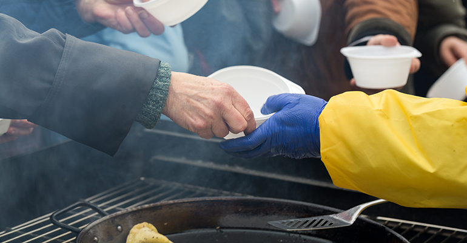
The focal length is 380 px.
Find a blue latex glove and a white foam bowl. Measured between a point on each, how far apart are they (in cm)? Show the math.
Blue latex glove: at (283, 129), depth: about 61.4 cm
White foam bowl: at (255, 87), depth: about 71.3 cm
Offset across the image: about 8.5 cm
Depth offset = 71.3 - 61.4 = 9.9 cm
Distance = sqrt(offset across the image^2 + depth offset^2) = sqrt(8.5^2 + 9.9^2) = 13.0 cm
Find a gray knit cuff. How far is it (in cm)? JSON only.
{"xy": [156, 98], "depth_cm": 58.9}
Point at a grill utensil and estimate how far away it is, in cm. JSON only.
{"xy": [324, 220], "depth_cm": 56.9}
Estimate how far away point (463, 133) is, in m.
0.498
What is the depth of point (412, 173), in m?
0.508
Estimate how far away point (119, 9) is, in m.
0.840
